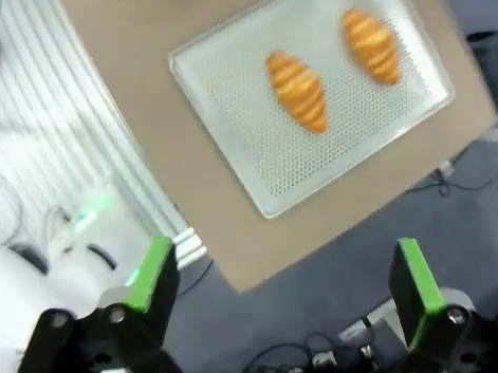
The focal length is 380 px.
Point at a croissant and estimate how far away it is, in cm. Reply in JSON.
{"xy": [297, 85], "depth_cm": 56.8}
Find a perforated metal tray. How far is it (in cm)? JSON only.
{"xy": [280, 163], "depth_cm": 61.7}
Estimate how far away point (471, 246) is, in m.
1.736
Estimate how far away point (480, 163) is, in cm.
169.2
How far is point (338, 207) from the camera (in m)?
0.644
